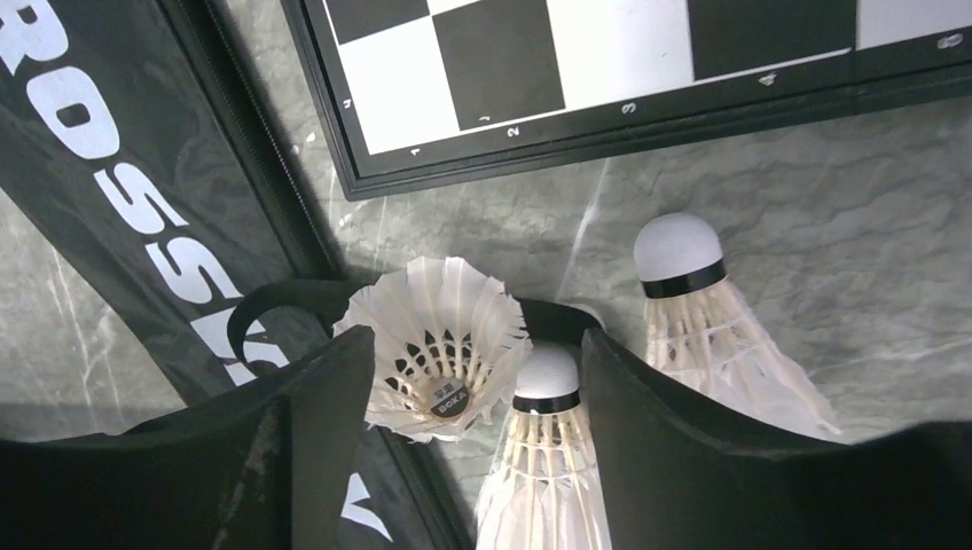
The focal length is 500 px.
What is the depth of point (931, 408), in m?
0.166
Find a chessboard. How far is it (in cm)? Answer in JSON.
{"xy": [467, 86], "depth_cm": 15.4}
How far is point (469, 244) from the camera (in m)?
0.200
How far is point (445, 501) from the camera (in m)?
0.257
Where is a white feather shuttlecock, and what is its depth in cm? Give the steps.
Pixel: (440, 312)
Endpoints: (408, 265), (466, 429)
Apparent size = √((466 - 408)² + (429 - 265)²) = 174 px
Real size ≈ 6.2 cm
Distance from the camera = focal length × real size / apparent size = 500 × 6.2 / 174 = 17.8 cm
